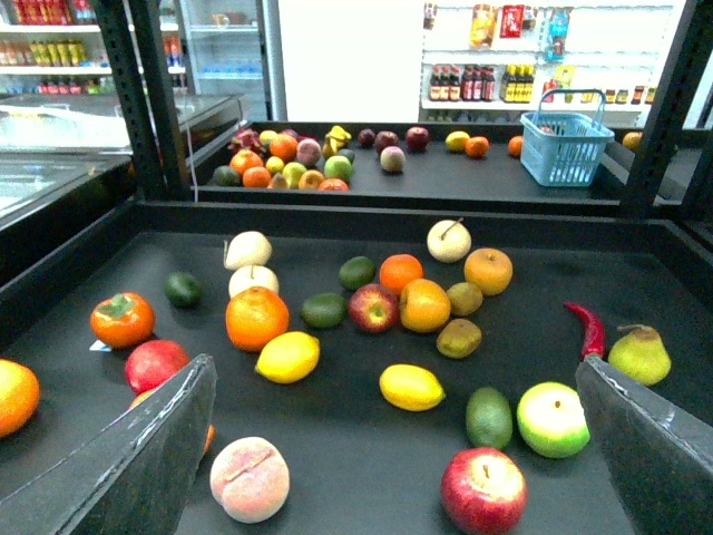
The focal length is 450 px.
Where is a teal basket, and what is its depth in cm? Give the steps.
Position in the image: (563, 153)
Opposite edges: (524, 138), (613, 138)
Size in pixels = 613 - 524 = 89 px
Actual size: about 25.6 cm
Distance = focal length * actual size / size in pixels = 450 * 25.6 / 89 = 129.4 cm
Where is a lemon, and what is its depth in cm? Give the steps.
Position in the image: (287, 359)
Opposite edges: (278, 382), (300, 331)
Size in pixels = sqrt((300 - 278)^2 + (382 - 331)^2) = 56 px
Actual size: about 7.8 cm
Distance = focal length * actual size / size in pixels = 450 * 7.8 / 56 = 62.7 cm
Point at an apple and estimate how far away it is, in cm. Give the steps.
Position in the image: (484, 487)
Opposite edges: (441, 490), (526, 490)
Size in pixels = 526 - 441 = 85 px
Actual size: about 8.1 cm
Distance = focal length * actual size / size in pixels = 450 * 8.1 / 85 = 42.9 cm
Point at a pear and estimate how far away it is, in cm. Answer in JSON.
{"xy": [640, 356], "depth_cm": 59.5}
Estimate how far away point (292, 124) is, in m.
1.86
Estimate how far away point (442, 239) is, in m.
0.92
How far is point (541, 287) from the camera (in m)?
0.84
